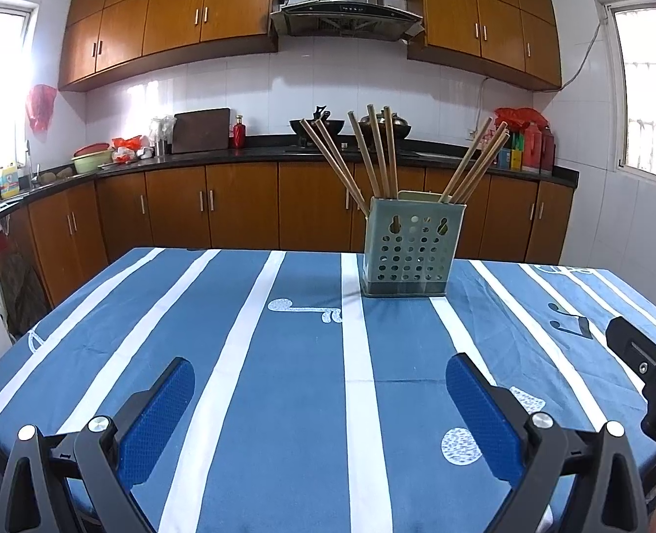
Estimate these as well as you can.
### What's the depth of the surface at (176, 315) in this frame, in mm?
363

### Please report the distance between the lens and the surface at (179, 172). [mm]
1407

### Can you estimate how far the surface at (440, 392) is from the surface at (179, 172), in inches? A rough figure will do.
62

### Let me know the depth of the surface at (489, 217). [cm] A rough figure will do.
159

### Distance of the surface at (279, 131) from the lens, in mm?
1879

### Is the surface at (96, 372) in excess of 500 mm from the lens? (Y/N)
N.

